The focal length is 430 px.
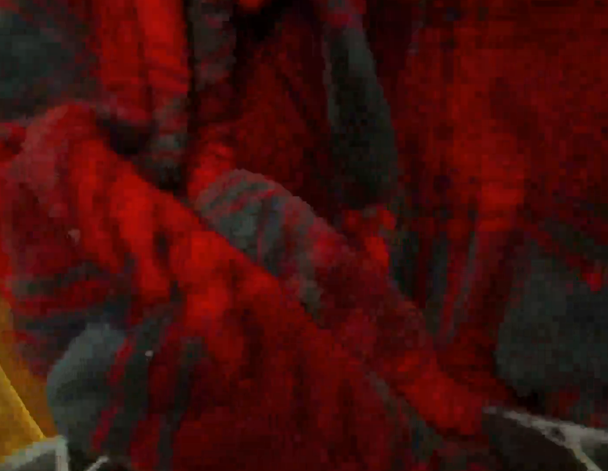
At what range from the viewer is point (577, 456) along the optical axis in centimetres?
6.6

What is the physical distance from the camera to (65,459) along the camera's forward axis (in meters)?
0.070

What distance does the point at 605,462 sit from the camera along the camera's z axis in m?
0.068

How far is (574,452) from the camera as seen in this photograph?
6.7 cm

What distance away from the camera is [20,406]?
18.73 inches
